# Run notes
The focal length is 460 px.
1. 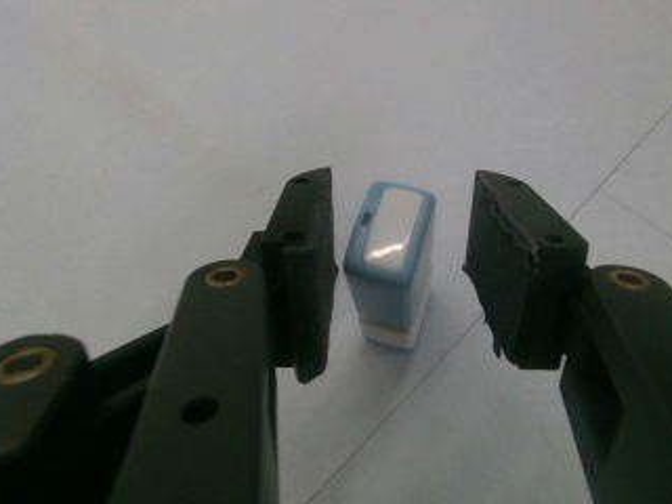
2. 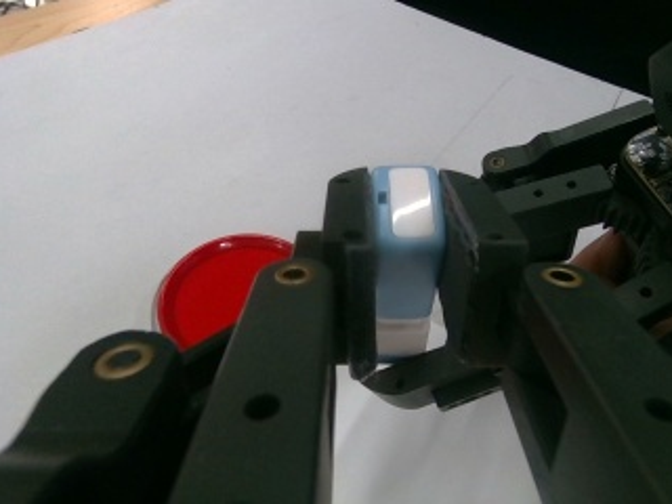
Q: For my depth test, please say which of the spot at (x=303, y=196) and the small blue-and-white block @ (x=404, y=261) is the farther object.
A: spot at (x=303, y=196)
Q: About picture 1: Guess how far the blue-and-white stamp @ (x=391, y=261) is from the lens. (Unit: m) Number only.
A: 0.086
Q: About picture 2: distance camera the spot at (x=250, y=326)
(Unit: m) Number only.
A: 0.068
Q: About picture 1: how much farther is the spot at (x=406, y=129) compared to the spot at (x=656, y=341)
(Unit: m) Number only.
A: 0.112
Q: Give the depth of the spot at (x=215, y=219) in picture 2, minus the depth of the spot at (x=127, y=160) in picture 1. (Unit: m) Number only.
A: 0.076
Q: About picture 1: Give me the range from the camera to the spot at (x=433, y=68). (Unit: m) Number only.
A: 0.183
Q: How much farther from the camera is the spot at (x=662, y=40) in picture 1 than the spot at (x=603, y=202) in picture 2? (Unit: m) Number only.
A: 0.040
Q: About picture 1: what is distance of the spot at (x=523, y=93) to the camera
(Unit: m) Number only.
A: 0.171
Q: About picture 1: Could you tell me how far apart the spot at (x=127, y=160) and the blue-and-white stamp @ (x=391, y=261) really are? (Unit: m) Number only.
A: 0.137
